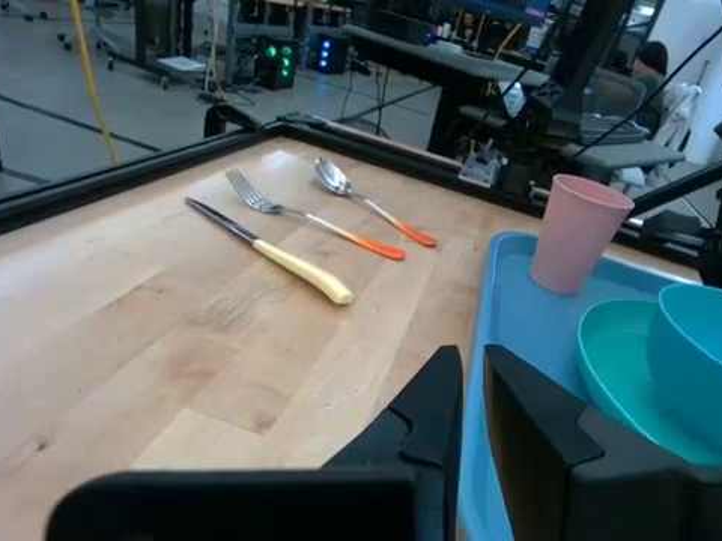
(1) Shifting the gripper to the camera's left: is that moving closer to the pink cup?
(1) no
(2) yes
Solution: 1
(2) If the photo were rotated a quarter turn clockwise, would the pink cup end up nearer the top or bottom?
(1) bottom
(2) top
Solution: 1
